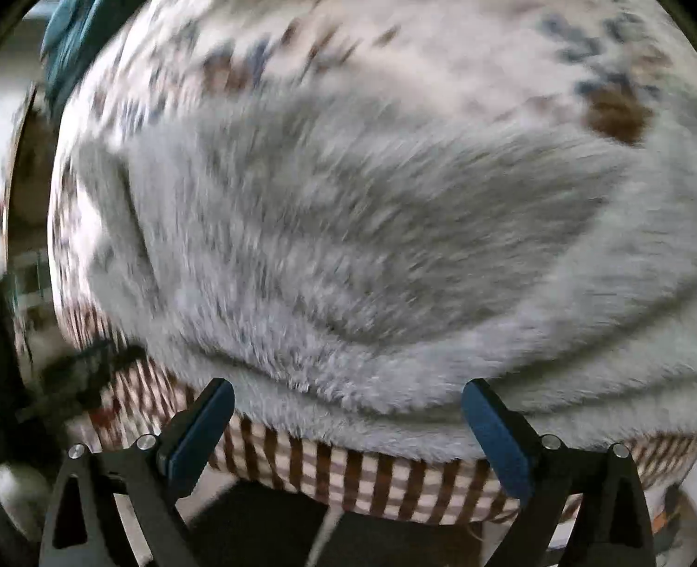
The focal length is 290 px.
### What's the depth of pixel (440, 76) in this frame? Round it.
6 in

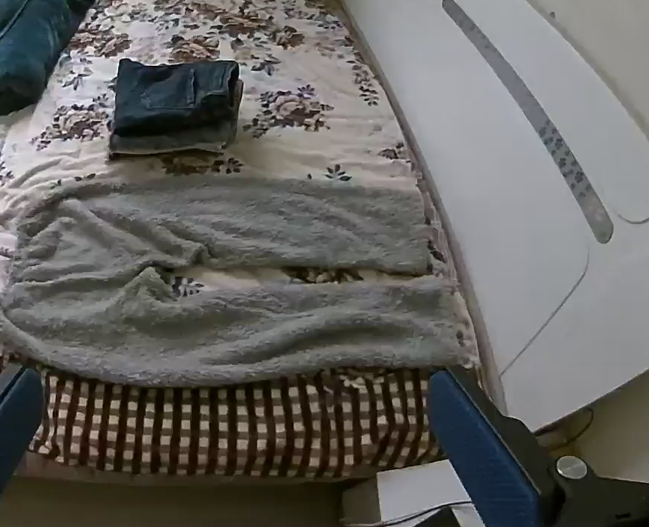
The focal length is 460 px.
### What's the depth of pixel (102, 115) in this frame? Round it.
44 in

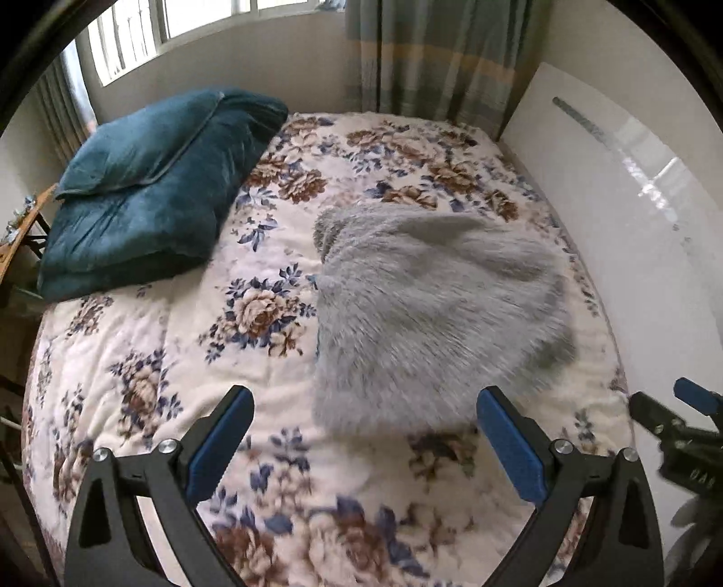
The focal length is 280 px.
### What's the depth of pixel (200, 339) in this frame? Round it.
17 in

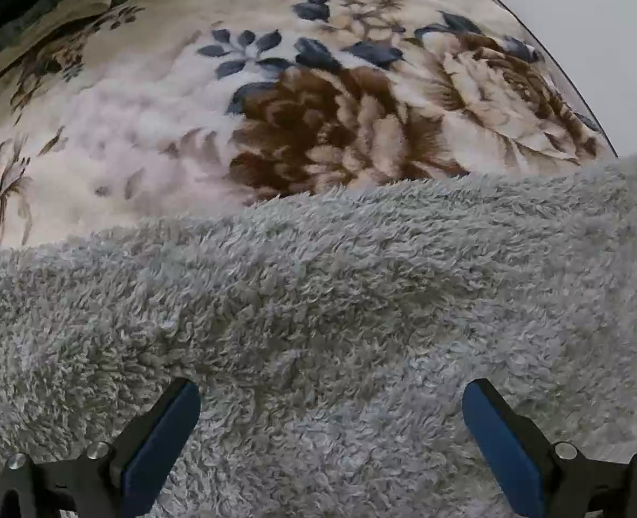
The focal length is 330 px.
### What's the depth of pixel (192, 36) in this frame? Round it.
8 in

